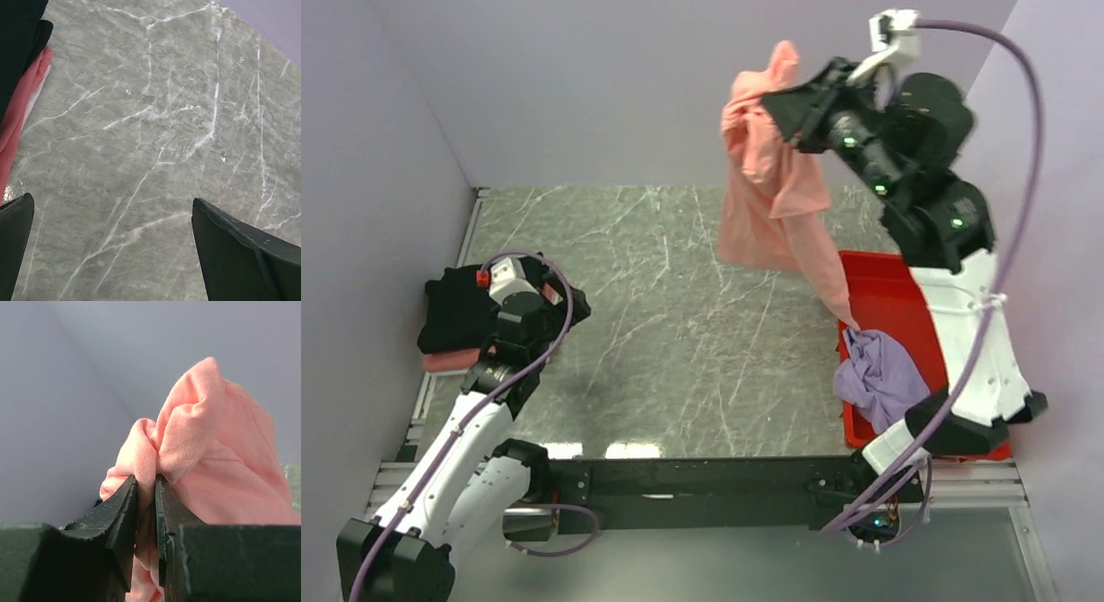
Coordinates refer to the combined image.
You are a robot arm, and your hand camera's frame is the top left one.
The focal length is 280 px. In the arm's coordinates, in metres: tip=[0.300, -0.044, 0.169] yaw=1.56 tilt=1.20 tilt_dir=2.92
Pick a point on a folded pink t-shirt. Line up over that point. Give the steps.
Folded pink t-shirt: at (4, 162)
Spot straight below the gripper: (45, 221)
Offset right in the picture ≈ -0.049 m
Offset up in the picture ≈ 0.044 m
Picture right, in the arm's axes = (cos(yaw), sin(yaw)) = (cos(1.56), sin(1.56)) = (0.011, 1.000)
Picture up, in the arm's axes = (-sin(yaw), cos(yaw)) = (-1.000, 0.011)
Move = offset right × picture right + offset up × picture up = -0.049 × (0.011, 1.000) + 0.044 × (-1.000, 0.011) = (-0.045, -0.049) m
Target = tip + move = (0.300, -0.044) + (-0.045, -0.049) = (0.255, -0.093) m
Length of the move = √((-0.045)² + (-0.049)²) = 0.067 m
Lined up to begin with (within 0.02 m)? 0.067 ≥ 0.02, so no
